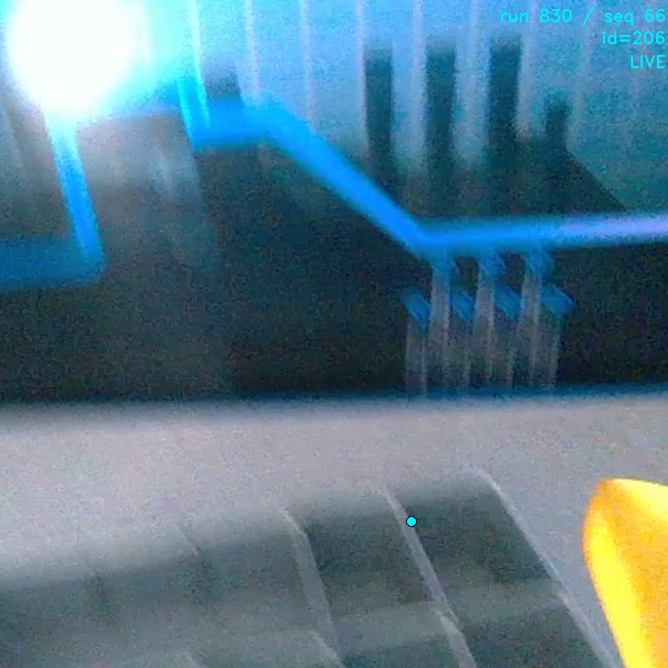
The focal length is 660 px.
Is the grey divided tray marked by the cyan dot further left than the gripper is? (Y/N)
N.
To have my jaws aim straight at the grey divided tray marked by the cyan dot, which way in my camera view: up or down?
Down.
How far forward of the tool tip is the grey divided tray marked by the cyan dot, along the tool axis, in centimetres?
21.0 centimetres.
